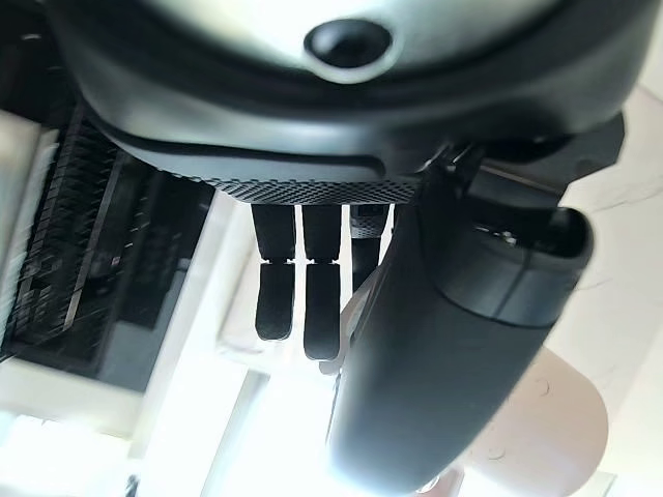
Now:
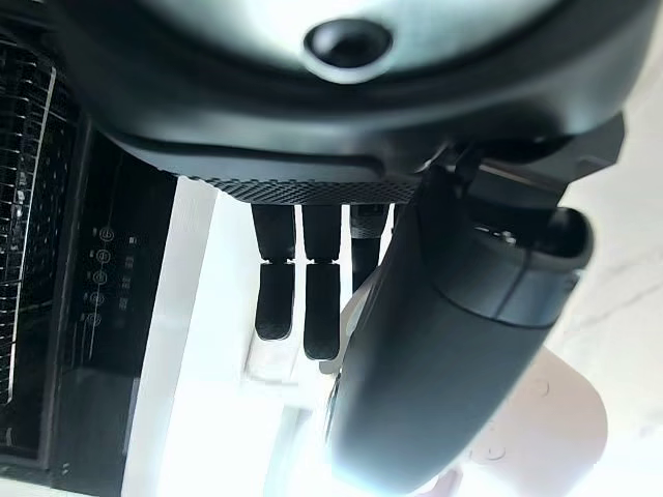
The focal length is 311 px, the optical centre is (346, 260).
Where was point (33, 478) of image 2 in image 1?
[92, 373]
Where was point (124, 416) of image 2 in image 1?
[161, 338]
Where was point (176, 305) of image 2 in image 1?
[204, 275]
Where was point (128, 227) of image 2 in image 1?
[179, 228]
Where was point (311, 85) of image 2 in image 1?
on the gripper
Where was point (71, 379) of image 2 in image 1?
[131, 312]
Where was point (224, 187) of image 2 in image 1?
on the gripper
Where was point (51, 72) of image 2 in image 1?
hidden
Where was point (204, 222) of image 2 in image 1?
[226, 231]
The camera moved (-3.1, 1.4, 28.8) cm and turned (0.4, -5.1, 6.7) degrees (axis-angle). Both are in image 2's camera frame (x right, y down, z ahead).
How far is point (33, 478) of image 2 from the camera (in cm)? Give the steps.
Same point in image 1: (92, 373)
Lens distortion: too large to triangulate
Estimated depth ≈ 37.7 cm
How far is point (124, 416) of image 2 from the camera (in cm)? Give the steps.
Same point in image 1: (161, 338)
Lens distortion: small
Corrected for the turn = (161, 338) rotated by (-0.4, 5.1, -6.7) degrees = (206, 355)
Shift in x = 206 − 124 = 82 px
Pixels from centre = 206 − 346 = -140 px
Depth = (focal length × move right − pixels from centre × move ahead) ÷ shift = (311 × (-3.1) − (-140) × 28.8) ÷ 82 = (-964.1 − (-4032)) ÷ 82 = 3067.9 ÷ 82 = 37.4 cm
